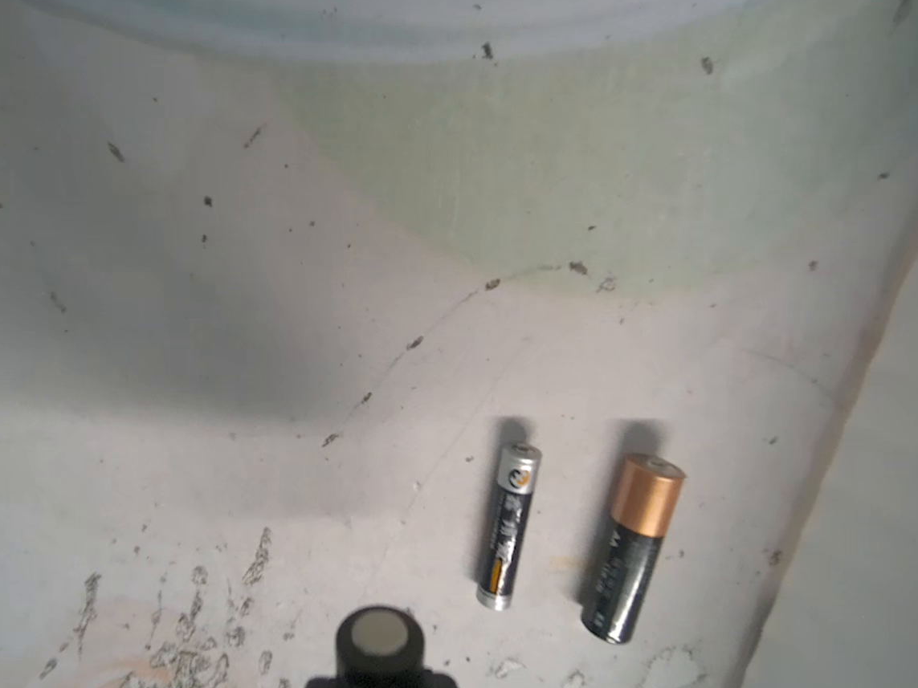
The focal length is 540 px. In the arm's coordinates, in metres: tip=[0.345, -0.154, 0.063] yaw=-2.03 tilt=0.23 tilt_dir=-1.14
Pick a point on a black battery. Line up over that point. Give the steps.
Black battery: pixel (380, 645)
Going straight down, the gripper lands at: (379, 681)
Offset right in the picture ~ -0.002 m
Offset up in the picture ~ 0.015 m
Picture right, in the arm's axes = (cos(yaw), sin(yaw)) = (cos(-2.03), sin(-2.03)) = (-0.443, -0.896)
Picture up, in the arm's axes = (-sin(yaw), cos(yaw)) = (0.896, -0.443)
Move = offset right * picture right + offset up * picture up = -0.002 * (-0.443, -0.896) + 0.015 * (0.896, -0.443) = (0.014, -0.005) m
Goal = tip + move = (0.345, -0.154) + (0.014, -0.005) = (0.359, -0.159) m
Distance to move = sqrt(0.014**2 + (-0.005)**2) = 0.015 m
Lined up before the move (within 0.02 m)? 0.015 < 0.02, so yes
